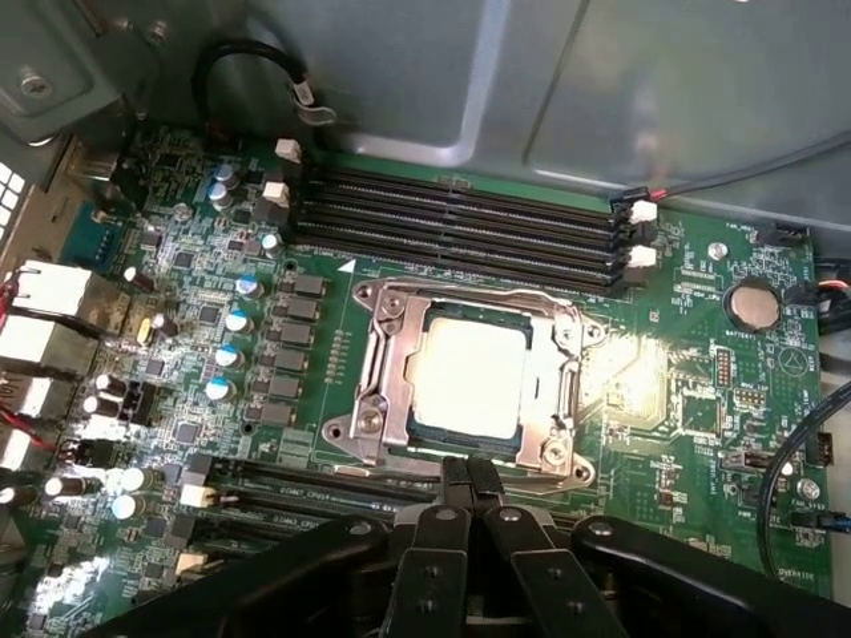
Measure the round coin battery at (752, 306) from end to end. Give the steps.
Real span ≈ 2.3 cm
Edges: (734, 283), (770, 328)
Span in pixels = √((770 − 734)² + (328 − 283)²) = 58 px
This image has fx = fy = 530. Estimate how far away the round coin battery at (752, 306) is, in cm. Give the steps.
Distance = focal length × real span / span in pixels = 530 × 2.3 / 58 = 21.0 cm
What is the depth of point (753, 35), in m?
0.146
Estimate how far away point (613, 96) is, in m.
0.176
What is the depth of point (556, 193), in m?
0.229
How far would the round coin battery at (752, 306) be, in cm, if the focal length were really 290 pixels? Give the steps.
Distance = focal length × real span / span in pixels = 290 × 2.3 / 58 = 11.5 cm
